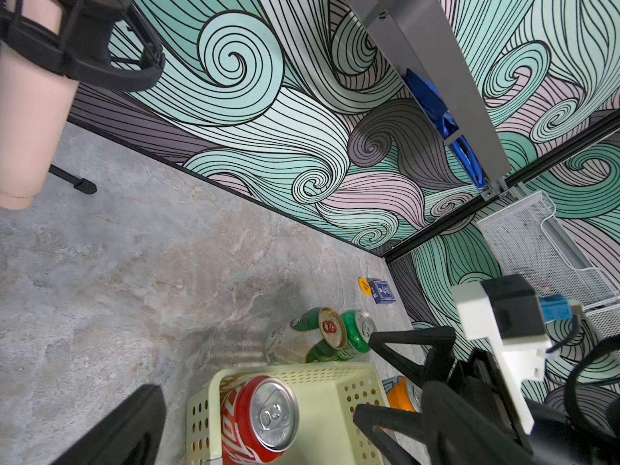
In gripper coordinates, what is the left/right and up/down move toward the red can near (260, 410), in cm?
In the gripper frame, pointing the fingers straight at the red can near (260, 410) calls for a shift of 2.7 centimetres left and 13.7 centimetres down.
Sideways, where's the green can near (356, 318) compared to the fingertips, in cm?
Taken left-right from the claw, the green can near (356, 318) is located 9.9 centimetres right.
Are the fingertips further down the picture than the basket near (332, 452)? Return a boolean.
False.
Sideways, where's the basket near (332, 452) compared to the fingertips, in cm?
Taken left-right from the claw, the basket near (332, 452) is located 6.1 centimetres right.
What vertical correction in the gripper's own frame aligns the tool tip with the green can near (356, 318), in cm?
The up/down offset of the green can near (356, 318) from the tool axis, in the tool frame, is 19.2 centimetres down.
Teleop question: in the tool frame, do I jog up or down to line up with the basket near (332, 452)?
In gripper coordinates, pointing straight at the basket near (332, 452) requires the gripper to move down.
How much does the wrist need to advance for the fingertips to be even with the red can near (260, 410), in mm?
Along the gripper's pointing direction, the red can near (260, 410) lies ahead of the fingertips by 85 millimetres.
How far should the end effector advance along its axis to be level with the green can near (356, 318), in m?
Projected onto the approach axis, the distance from the fingertips to the green can near (356, 318) comes to 0.257 metres.
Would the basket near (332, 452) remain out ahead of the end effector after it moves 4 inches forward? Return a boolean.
true
